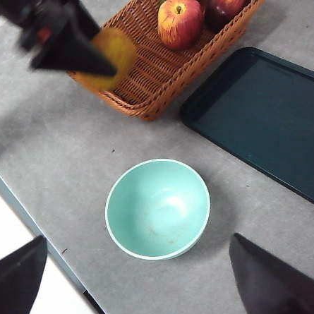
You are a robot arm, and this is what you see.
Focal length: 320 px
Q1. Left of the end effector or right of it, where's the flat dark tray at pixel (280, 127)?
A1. Right.

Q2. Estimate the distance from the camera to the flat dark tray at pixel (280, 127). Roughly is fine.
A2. 16 inches.

